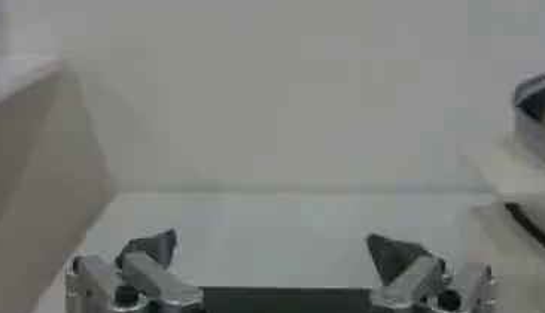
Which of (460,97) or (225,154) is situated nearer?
(460,97)

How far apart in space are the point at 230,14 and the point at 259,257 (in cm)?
30.6

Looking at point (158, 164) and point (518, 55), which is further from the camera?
point (158, 164)

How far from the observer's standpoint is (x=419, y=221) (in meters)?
0.63

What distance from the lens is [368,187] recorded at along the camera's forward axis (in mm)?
708

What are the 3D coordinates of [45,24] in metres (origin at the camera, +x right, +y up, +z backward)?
(-0.310, 0.179, -0.642)

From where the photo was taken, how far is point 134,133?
0.70 meters

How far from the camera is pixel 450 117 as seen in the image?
2.184 feet

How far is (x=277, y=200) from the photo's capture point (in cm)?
68.8

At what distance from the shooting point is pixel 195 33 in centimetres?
63.7

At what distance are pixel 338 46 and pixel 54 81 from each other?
396mm

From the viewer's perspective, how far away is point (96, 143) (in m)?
0.71

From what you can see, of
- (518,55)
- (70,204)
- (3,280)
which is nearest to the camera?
(518,55)

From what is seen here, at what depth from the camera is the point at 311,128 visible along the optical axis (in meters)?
0.68

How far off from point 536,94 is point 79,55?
1.804 ft

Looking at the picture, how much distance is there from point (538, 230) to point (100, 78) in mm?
553

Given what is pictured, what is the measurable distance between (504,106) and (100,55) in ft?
1.79

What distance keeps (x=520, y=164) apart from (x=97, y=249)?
46.6 cm

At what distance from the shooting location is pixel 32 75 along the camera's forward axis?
576 millimetres

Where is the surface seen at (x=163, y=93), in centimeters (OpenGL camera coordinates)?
(-15.3, 8.8, -67.2)

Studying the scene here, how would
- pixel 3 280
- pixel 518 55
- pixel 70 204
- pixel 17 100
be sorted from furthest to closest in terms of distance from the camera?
pixel 3 280, pixel 70 204, pixel 17 100, pixel 518 55

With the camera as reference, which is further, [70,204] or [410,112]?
[70,204]

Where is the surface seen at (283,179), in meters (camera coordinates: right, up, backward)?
(0.015, -0.032, -0.712)
